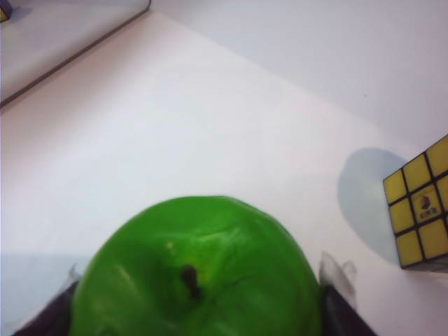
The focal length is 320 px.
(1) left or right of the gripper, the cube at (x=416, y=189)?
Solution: right
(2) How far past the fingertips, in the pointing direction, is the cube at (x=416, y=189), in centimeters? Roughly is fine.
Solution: 8 centimeters
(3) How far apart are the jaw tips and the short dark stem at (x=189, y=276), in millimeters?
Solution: 10 millimeters
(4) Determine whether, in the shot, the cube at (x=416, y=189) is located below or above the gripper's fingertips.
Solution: above
